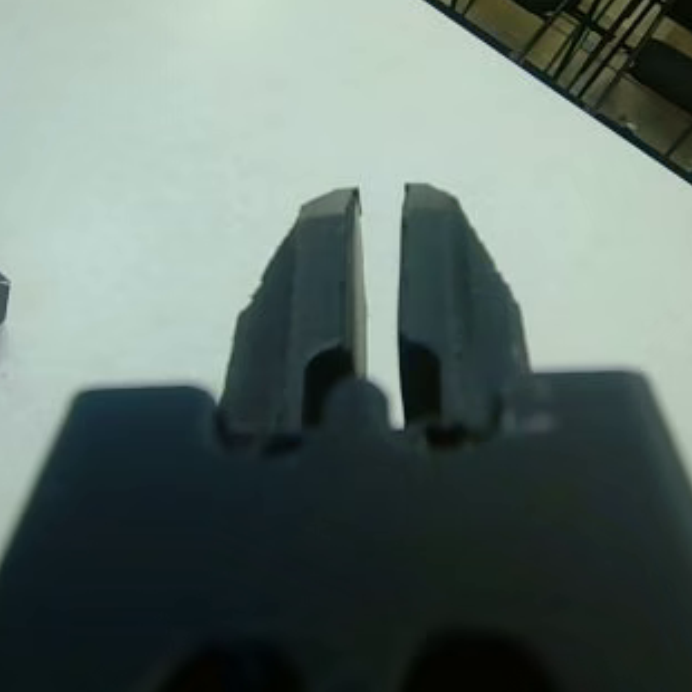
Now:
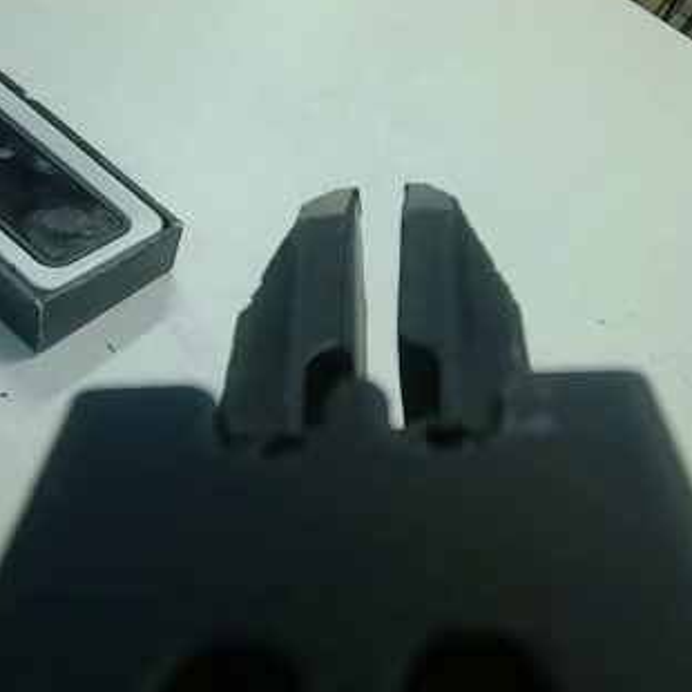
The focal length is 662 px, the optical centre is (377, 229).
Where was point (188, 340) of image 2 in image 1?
[13, 387]
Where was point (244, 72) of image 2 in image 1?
[101, 130]
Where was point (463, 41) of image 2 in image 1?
[326, 94]
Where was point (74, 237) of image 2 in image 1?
out of view
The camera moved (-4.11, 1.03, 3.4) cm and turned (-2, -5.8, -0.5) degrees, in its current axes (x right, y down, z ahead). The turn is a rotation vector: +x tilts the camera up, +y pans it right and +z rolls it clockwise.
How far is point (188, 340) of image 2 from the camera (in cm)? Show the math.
Same point in image 1: (13, 387)
Lens distortion: small
Corrected for the turn = (13, 387) rotated by (2, 5.8, 0.5) degrees = (97, 353)
Disparity in x = 97 - 188 = -91 px
Pixels from centre = 97 - 377 = -280 px
Depth = (focal length * move right - pixels from centre * move ahead) / disparity = (662 * (-4.11) - (-280) * 3.4) / (-91) = (-2720.82 - (-952)) / (-91) = -1768.82 / (-91) = 19.4 cm
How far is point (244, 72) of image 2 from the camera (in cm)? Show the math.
Same point in image 1: (101, 130)
Lens distortion: small
Corrected for the turn = (101, 130) rotated by (2, 5.8, 0.5) degrees = (176, 108)
Disparity in x = 176 - 244 = -68 px
Pixels from centre = 176 - 377 = -201 px
Depth = (focal length * move right - pixels from centre * move ahead) / disparity = (662 * (-4.11) - (-201) * 3.4) / (-68) = (-2720.82 - (-683.4)) / (-68) = -2037.42 / (-68) = 30.0 cm
